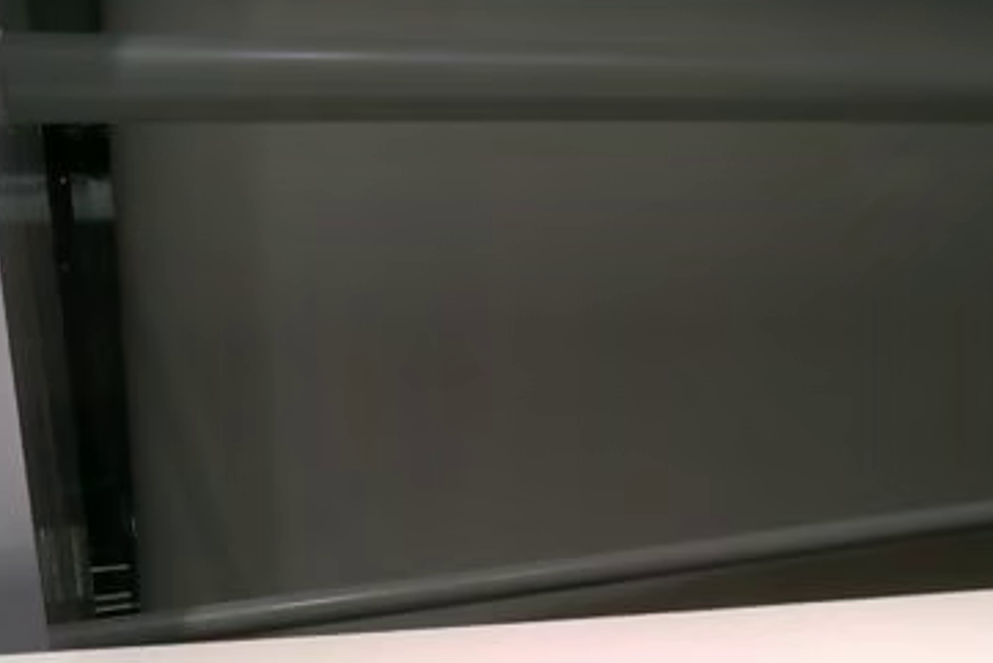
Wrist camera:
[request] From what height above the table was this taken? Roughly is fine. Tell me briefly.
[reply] It's 0.25 meters up.
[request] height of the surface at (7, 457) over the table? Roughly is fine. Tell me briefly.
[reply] It's 0.06 meters up.
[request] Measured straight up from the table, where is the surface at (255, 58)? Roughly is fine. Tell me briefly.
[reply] Its height is 0.23 meters.
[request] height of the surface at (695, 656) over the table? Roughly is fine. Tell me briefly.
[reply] It's 0.00 meters up.
